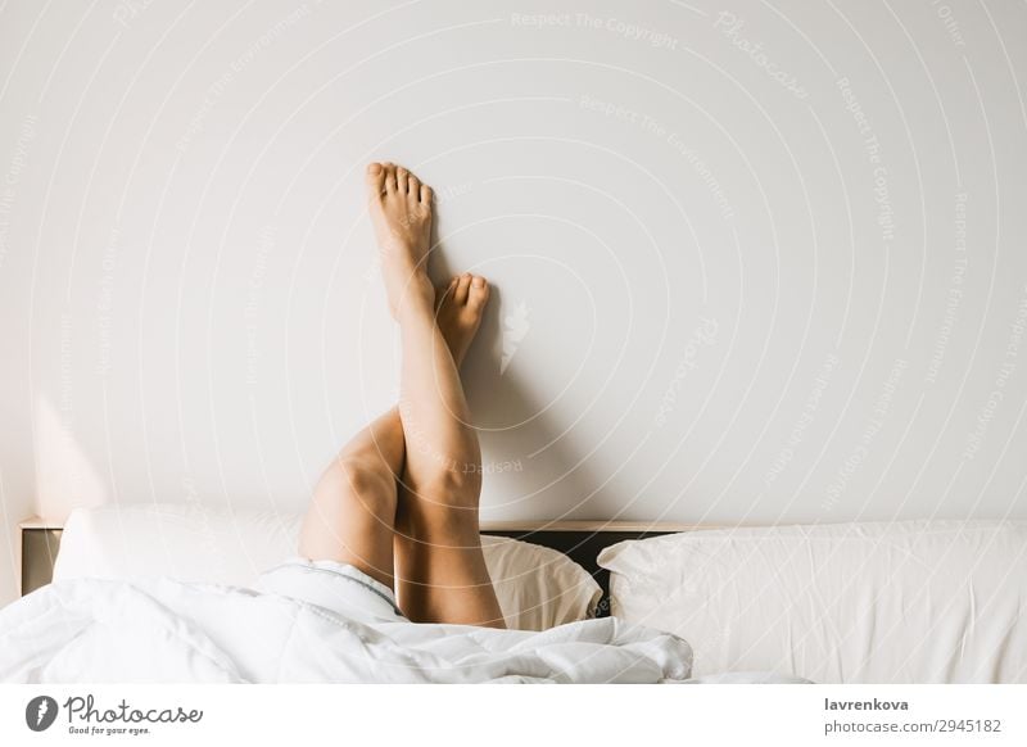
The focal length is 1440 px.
Prompt: In this picture, how far from the camera is the white pillow located at x=274, y=542?
[1] 191 cm
[2] 324 cm
Response: 1

Prompt: Can you estimate how long the white pillow located at x=274, y=542 is?
[1] 18 cm
[2] 36 cm
[3] 72 cm
Response: 3

